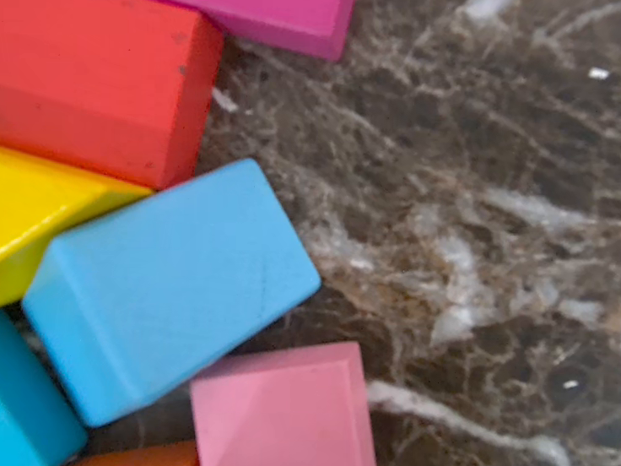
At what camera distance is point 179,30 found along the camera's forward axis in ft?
0.323

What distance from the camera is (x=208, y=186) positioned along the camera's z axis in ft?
0.341

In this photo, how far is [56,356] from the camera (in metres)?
0.111

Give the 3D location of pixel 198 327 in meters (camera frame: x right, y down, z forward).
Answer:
(-0.018, 0.015, 0.096)

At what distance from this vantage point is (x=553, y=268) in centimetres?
10.4

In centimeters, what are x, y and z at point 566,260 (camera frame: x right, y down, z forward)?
(4.9, 0.5, 10.4)

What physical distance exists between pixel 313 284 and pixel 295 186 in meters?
0.018

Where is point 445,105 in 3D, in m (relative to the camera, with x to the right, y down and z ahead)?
(0.027, -0.023, 0.106)

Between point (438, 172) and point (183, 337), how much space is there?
0.177 feet

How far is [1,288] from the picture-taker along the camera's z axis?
0.334ft

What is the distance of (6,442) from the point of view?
10.6cm

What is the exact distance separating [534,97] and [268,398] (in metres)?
0.071

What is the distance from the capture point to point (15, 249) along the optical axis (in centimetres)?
9.1

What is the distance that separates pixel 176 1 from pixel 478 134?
5.9cm

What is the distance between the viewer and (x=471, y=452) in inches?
4.26

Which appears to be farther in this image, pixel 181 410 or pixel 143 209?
pixel 181 410

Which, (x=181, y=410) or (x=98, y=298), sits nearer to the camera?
(x=98, y=298)

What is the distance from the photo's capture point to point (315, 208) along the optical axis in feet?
0.365

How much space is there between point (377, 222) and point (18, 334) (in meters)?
0.073
